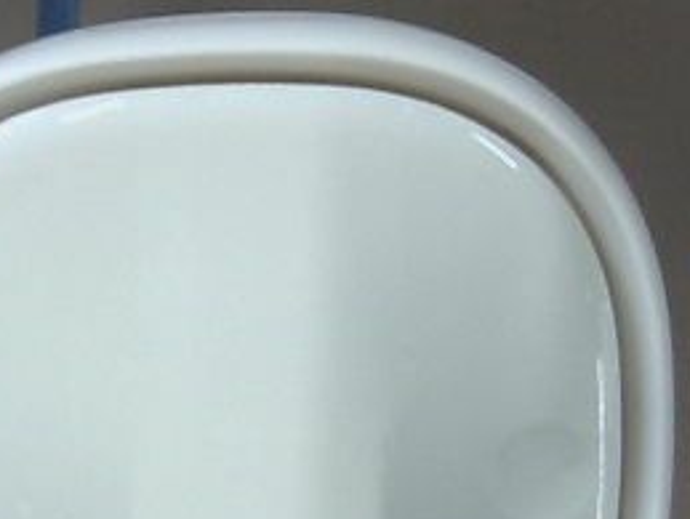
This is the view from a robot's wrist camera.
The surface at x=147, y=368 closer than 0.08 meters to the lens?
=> Nope
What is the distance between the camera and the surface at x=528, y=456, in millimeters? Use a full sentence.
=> The distance from the camera to the surface at x=528, y=456 is 183 millimeters.
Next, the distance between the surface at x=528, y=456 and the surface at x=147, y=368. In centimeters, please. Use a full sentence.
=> The distance of the surface at x=528, y=456 from the surface at x=147, y=368 is about 5.7 centimeters.
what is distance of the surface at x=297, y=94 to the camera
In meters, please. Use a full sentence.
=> The distance between the lens and the surface at x=297, y=94 is 0.170 meters.
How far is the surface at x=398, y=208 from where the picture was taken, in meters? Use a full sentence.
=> Measured from the camera, the surface at x=398, y=208 is 0.175 meters away.
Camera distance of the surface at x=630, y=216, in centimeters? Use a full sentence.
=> The surface at x=630, y=216 is at a depth of 18.0 centimeters.
